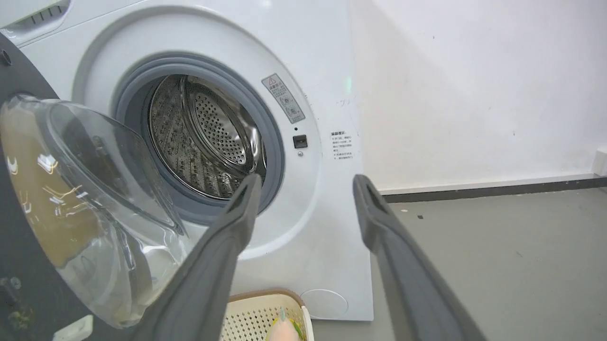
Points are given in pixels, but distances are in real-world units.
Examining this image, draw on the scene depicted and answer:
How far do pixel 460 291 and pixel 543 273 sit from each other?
0.769ft

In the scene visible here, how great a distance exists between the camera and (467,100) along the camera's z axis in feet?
2.476

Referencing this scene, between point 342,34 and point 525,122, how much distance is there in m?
0.842

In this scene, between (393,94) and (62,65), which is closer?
(62,65)

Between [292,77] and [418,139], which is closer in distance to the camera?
[292,77]

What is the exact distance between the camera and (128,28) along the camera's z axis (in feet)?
1.158

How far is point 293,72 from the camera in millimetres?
324

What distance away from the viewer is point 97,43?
364 millimetres

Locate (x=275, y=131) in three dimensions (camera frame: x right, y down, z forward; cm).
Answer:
(-4.4, -6.2, 38.5)

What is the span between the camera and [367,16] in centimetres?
70.2

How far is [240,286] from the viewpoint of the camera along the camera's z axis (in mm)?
543

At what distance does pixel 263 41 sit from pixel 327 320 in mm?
632

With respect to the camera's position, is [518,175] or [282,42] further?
[518,175]

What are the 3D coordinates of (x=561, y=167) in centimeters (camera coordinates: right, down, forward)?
(94.6, -0.5, 79.5)

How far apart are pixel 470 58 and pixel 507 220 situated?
55.5 centimetres

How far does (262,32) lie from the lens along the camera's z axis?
30.9 centimetres

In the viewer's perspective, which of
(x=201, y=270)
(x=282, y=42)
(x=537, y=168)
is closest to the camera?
(x=201, y=270)

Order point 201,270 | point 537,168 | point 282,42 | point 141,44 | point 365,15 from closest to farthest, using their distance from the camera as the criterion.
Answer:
point 201,270 < point 282,42 < point 141,44 < point 365,15 < point 537,168

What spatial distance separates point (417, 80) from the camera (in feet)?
2.476

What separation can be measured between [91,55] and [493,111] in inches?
41.99

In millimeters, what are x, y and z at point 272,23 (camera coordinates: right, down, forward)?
(-38, -191, 302)

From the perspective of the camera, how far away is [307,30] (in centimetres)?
29.9

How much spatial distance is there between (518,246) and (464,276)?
218mm
